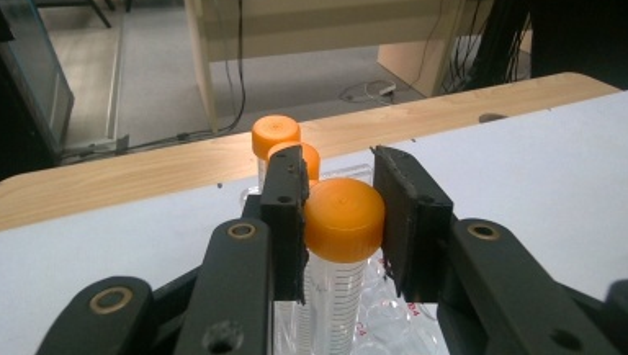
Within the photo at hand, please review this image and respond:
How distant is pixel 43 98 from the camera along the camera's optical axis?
1.24 meters

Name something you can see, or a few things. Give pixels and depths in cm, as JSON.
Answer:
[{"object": "orange-capped tube", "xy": [340, 246], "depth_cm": 8.7}]

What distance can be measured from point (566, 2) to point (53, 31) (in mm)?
3248

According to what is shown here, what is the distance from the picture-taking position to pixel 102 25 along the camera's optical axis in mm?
2807

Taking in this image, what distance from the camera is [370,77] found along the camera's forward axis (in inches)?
83.53

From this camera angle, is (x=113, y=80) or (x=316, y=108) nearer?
(x=316, y=108)

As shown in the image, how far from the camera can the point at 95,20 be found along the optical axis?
2904 mm

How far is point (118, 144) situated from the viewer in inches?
58.96

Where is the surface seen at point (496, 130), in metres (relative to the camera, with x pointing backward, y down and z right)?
(-0.392, -0.052, 0.199)

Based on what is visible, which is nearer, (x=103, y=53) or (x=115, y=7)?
(x=103, y=53)

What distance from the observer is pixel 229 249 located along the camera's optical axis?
0.216ft

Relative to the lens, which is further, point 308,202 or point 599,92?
point 599,92

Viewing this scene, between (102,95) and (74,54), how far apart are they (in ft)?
2.40

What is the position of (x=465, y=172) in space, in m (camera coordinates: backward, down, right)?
(-0.331, -0.005, 0.139)

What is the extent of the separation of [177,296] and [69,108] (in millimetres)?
1833

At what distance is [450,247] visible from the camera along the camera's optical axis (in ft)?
0.24

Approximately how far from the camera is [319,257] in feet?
0.30

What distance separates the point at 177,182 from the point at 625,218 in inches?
15.12
